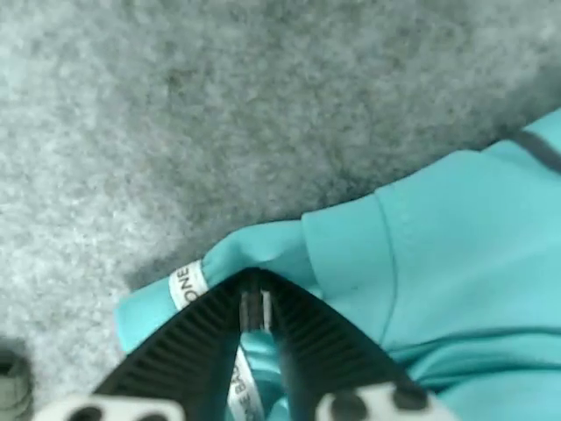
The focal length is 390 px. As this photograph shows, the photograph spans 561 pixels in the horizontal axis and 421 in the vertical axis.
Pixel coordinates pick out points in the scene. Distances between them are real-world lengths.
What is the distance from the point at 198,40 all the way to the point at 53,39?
0.033m

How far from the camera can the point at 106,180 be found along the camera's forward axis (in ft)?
0.343

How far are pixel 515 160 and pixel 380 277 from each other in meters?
0.047

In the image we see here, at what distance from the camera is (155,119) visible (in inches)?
3.86

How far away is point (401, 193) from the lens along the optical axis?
0.356 ft

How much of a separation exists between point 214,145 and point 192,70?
0.018 m

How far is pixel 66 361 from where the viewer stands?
0.432 ft

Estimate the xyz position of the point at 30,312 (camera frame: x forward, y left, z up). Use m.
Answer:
(0.122, 0.077, -0.031)

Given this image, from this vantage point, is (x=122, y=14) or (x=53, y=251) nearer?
(x=122, y=14)

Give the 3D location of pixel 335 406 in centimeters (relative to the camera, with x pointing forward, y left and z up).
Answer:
(7.4, -1.1, -3.6)

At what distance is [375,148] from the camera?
0.103 meters

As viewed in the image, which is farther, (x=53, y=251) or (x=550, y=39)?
(x=53, y=251)

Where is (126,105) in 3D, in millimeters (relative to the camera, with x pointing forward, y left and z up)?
(96, 37, 26)

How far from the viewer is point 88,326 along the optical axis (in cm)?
12.6

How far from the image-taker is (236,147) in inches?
4.00

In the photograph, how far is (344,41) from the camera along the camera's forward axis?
3.61 inches

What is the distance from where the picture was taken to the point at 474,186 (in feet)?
0.346

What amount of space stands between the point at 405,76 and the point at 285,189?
0.134ft

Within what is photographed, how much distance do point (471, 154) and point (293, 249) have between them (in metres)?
0.054
